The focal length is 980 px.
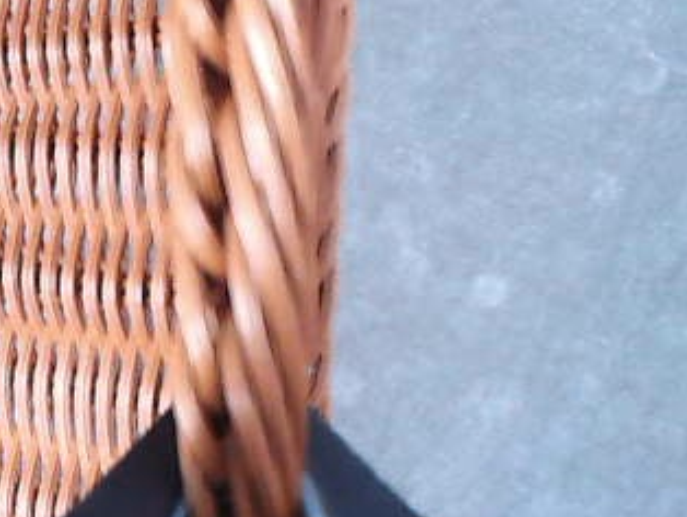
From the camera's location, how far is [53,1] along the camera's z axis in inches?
7.15

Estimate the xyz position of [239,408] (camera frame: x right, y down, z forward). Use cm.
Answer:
(-0.9, 1.4, 8.9)

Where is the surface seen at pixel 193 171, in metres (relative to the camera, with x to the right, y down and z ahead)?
(-0.014, -0.008, 0.090)

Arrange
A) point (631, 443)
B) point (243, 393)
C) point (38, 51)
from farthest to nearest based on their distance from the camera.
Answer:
point (631, 443)
point (38, 51)
point (243, 393)

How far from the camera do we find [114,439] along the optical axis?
0.563 feet

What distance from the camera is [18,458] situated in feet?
0.602

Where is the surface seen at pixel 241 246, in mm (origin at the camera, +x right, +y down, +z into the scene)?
(-9, -1, 89)

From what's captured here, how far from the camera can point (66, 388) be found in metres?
0.177

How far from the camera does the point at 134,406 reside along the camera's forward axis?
169mm

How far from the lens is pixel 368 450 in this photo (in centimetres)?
31.4

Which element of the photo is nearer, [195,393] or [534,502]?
[195,393]

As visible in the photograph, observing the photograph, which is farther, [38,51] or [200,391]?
[38,51]

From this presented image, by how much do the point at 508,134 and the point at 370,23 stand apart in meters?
0.061

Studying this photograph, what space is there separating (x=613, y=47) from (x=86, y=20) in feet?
0.648

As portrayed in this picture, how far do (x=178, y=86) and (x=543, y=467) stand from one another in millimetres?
240

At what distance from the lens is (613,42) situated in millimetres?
322

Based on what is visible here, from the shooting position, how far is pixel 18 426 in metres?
0.184

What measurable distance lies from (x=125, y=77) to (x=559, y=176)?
0.592 ft

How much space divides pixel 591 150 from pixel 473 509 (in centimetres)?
11.7

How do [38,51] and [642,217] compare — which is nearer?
[38,51]

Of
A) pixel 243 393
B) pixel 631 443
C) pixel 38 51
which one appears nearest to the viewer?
pixel 243 393

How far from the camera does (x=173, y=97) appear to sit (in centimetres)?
9.1
